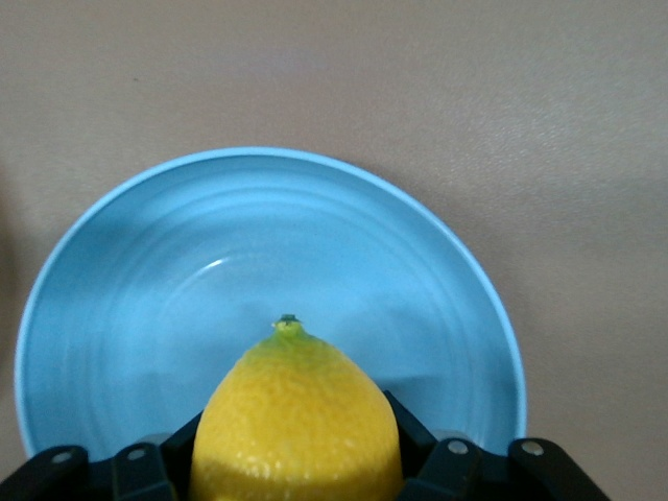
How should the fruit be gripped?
Gently but firmly, without squeezing
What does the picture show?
A yellow lemon with a greenish tip is held between black gripper fingers in front of a blue plate on a plain beige-brown surface.
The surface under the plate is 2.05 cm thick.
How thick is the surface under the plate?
2.05 cm
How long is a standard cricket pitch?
About 20 metres (22 yards)
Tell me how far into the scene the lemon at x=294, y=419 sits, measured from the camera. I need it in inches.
4.0
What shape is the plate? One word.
Round
